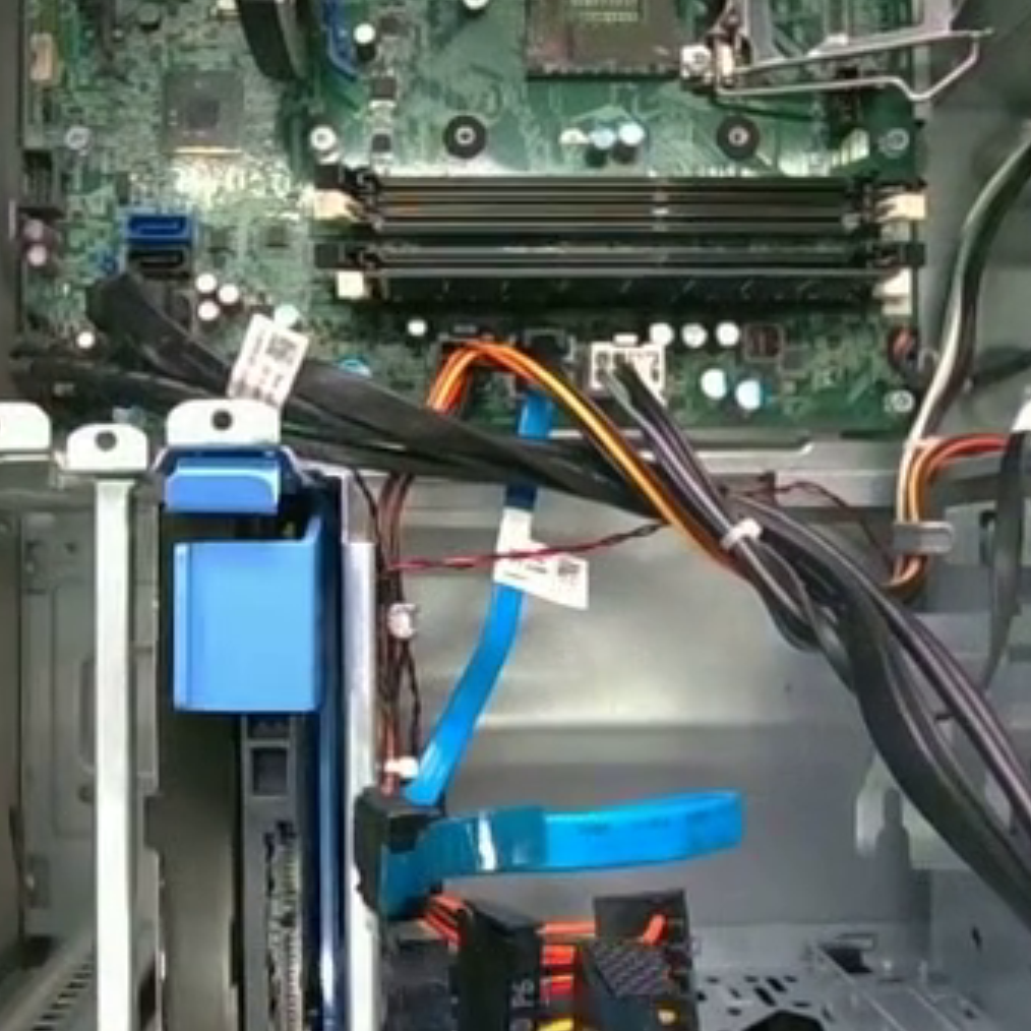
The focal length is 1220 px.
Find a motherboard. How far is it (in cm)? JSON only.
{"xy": [410, 68], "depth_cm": 33.2}
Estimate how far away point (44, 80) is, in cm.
32.7
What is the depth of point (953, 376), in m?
0.324
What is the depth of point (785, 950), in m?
0.341
